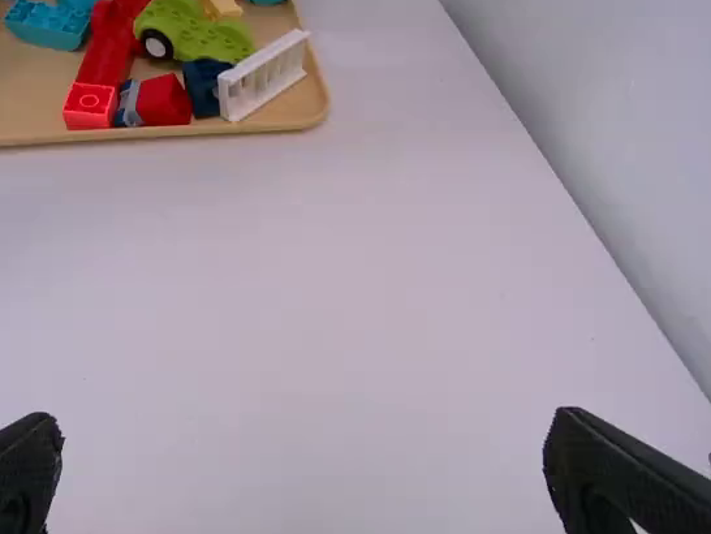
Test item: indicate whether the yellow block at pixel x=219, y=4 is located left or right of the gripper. Relative to the end effector, the yellow block at pixel x=219, y=4 falls on the left.
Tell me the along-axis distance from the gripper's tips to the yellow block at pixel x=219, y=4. The along-axis distance from the fingertips to the yellow block at pixel x=219, y=4 works out to 42.6 cm.
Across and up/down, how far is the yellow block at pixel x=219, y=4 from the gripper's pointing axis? The in-plane displacement from the gripper axis to the yellow block at pixel x=219, y=4 amounts to 7.7 cm to the left and 7.4 cm up.
